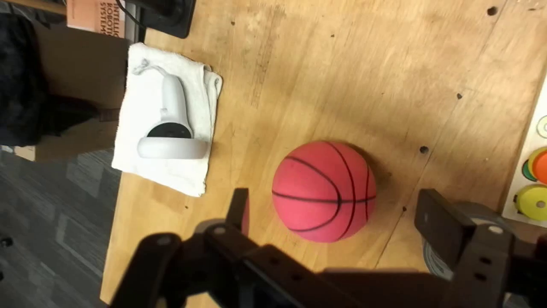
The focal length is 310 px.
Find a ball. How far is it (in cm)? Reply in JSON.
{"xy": [324, 191], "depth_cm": 31.4}
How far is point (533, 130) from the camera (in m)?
0.319
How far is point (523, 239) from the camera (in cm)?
34.6
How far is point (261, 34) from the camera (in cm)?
42.4
